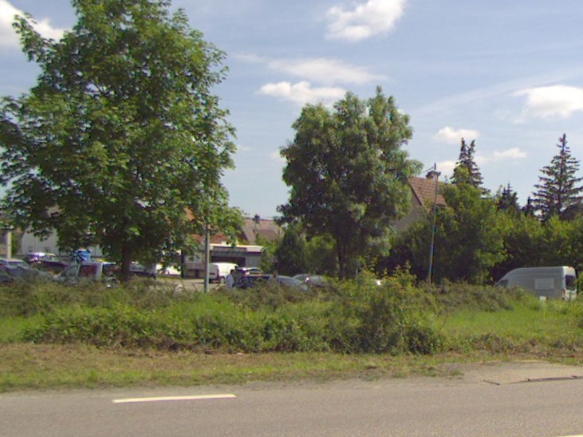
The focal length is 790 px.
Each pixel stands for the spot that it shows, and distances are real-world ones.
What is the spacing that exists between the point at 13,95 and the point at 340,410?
17.0 meters

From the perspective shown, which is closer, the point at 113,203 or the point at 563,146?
the point at 113,203

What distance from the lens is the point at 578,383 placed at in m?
11.0

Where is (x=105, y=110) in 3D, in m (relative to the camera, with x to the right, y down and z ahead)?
(-4.76, -2.66, 21.37)

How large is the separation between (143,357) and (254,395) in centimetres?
501

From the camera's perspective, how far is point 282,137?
97.6 ft

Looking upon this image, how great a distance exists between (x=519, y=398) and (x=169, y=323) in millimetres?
8557

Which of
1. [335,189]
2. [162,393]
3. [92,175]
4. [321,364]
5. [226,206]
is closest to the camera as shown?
[162,393]

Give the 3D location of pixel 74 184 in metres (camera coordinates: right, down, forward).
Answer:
(-5.50, -0.79, 21.05)

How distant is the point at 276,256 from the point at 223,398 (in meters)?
59.5

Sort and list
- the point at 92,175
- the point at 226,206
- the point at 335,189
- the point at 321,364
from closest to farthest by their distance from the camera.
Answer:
1. the point at 321,364
2. the point at 92,175
3. the point at 226,206
4. the point at 335,189

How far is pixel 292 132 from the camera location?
2953cm

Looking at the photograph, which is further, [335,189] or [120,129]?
[335,189]

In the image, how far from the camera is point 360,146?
30.7 m

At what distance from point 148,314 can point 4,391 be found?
5887 mm

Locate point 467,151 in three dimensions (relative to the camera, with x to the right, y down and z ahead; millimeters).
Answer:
(17213, -6307, 75689)

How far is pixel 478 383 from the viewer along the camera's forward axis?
1108 centimetres

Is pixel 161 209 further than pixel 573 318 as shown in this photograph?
No

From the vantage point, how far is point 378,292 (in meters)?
17.9

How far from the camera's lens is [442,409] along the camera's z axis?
893 centimetres

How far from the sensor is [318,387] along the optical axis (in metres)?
10.4

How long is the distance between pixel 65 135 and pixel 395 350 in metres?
10.4

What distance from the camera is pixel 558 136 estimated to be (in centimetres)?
7381
